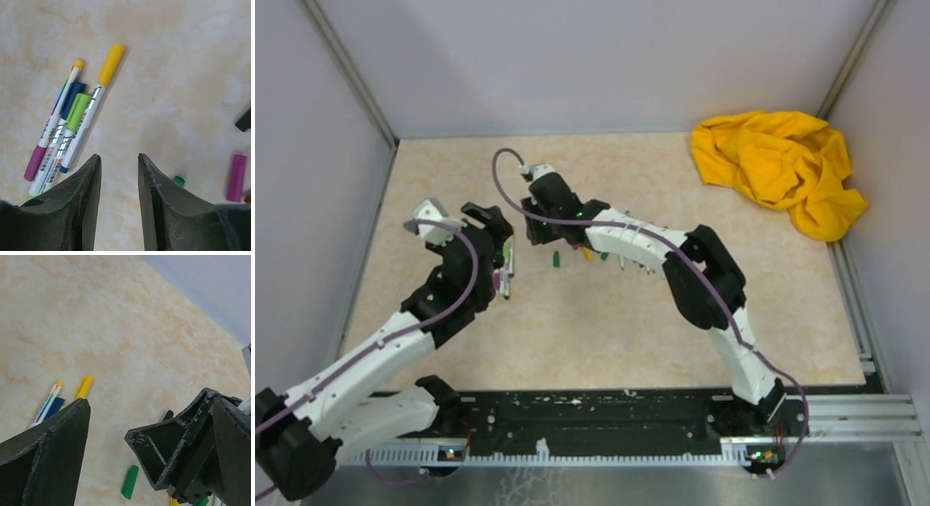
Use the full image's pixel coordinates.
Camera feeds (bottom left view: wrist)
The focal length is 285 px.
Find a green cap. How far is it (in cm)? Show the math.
Position in the image: (130, 481)
Endpoints: (125, 497), (134, 465)
Span in the image = sqrt((134 - 125)**2 + (497 - 465)**2) = 33 px
True span ~ 4.1 cm
Depth = focal length * true span / span in the image = 285 * 4.1 / 33 = 35.4 cm
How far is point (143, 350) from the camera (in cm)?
48.3
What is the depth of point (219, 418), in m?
0.13
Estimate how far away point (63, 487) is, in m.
0.11
